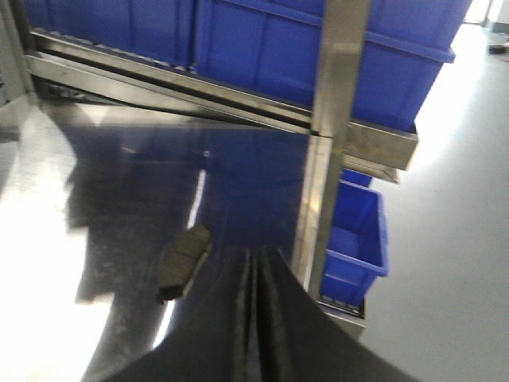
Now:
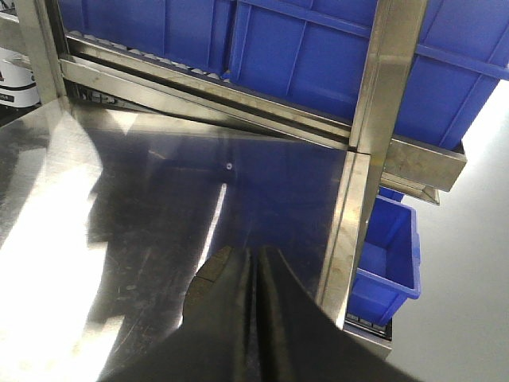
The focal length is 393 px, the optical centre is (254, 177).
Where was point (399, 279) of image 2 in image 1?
[369, 259]
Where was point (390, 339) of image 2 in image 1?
[363, 317]
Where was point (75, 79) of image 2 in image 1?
[43, 75]
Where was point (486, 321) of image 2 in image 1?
[450, 294]
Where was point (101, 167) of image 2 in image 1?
[74, 157]
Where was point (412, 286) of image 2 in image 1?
[380, 264]
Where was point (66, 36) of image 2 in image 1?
[31, 32]
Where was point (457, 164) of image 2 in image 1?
[411, 144]
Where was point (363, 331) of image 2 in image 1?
[338, 311]
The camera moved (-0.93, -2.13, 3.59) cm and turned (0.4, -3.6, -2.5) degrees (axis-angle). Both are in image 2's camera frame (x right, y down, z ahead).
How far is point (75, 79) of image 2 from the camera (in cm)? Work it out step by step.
In image 1: (43, 75)
Lens distortion: small
With the camera's turn undone = (43, 75) rotated by (-0.4, 3.6, 2.5) degrees = (79, 73)
Disparity in y = 73 - 79 = -6 px, too small to triangulate
Estimated depth ≈ 77.5 cm
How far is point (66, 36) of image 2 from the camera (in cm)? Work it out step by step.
In image 1: (31, 32)
Lens distortion: small
With the camera's turn undone = (31, 32) rotated by (-0.4, 3.6, 2.5) degrees = (69, 31)
Disparity in y = 31 - 36 = -5 px, too small to triangulate
Estimated depth ≈ 76.7 cm
